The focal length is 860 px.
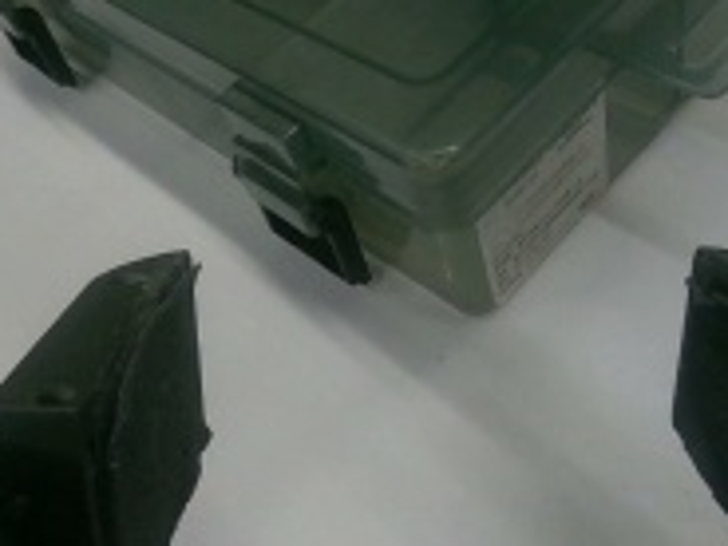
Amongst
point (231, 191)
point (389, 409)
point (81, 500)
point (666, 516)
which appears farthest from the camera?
point (231, 191)

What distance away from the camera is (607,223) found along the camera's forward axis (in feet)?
0.564

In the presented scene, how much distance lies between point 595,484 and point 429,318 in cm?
4.6

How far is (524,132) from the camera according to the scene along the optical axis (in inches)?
5.52

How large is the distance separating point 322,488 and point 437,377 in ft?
0.096

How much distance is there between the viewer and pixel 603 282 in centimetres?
16.3

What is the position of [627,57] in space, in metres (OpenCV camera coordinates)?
(0.045, -0.036, 0.148)

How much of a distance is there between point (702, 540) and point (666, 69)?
76 millimetres

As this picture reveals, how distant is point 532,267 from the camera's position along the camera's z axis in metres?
0.166

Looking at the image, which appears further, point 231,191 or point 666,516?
point 231,191

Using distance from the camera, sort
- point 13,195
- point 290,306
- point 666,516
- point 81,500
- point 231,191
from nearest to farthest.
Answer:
1. point 81,500
2. point 666,516
3. point 290,306
4. point 231,191
5. point 13,195

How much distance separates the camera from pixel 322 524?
0.147 meters

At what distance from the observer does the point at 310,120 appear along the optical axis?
147mm

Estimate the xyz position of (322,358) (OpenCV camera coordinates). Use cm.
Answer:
(-0.8, 1.7, 16.8)

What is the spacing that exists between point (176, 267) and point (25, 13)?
156 mm

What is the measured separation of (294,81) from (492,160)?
0.038 metres

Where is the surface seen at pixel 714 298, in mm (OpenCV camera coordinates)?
(39, 3, 95)

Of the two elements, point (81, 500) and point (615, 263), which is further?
point (615, 263)

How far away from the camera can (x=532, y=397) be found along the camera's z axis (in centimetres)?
15.1

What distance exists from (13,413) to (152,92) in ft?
0.506

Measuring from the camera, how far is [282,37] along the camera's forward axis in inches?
6.27

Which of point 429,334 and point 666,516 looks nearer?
point 666,516

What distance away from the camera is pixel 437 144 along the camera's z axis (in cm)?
13.4
